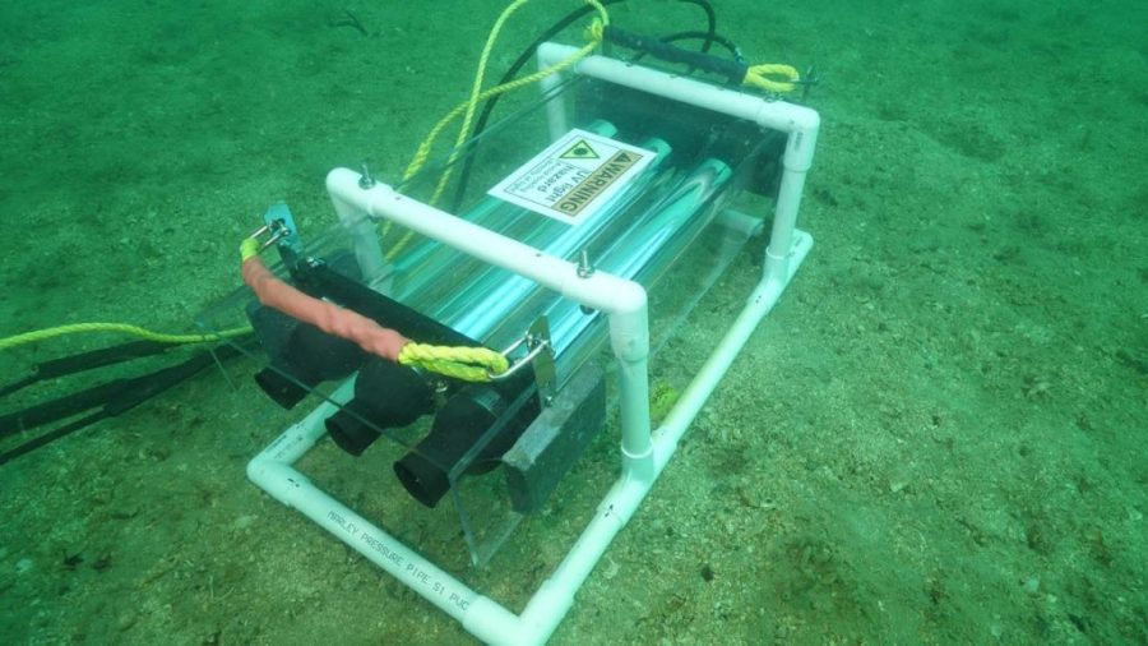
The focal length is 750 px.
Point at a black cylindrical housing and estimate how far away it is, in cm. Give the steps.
Location: (466, 434)
Edges: (404, 487), (532, 383)
Span in the image = √((532 − 404)² + (487 − 383)²) = 165 px
Actual span ≈ 19.8 cm
Depth = focal length × actual span ÷ span in the image = 750 × 19.8 ÷ 165 = 90.0 cm
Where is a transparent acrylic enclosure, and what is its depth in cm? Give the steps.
Location: (501, 309)
Edges: (302, 462), (736, 120)
Span in the image = √((736 − 302)² + (462 − 120)²) = 553 px
Actual span ≈ 89.1 cm
Depth = focal length × actual span ÷ span in the image = 750 × 89.1 ÷ 553 = 120.8 cm
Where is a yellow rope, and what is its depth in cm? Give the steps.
Location: (454, 360)
Edges: (399, 354), (508, 367)
Span in the image = √((508 − 399)² + (367 − 354)²) = 110 px
Actual span ≈ 12.3 cm
Depth = focal length × actual span ÷ span in the image = 750 × 12.3 ÷ 110 = 83.9 cm
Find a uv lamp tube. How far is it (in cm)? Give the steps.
Location: (614, 259)
Edges: (471, 336), (731, 175)
Span in the image = √((731 − 471)² + (336 − 175)²) = 306 px
Actual span ≈ 50.2 cm
Depth = focal length × actual span ÷ span in the image = 750 × 50.2 ÷ 306 = 123.0 cm
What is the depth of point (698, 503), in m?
1.202
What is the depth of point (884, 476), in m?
1.234
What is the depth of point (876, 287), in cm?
156.6
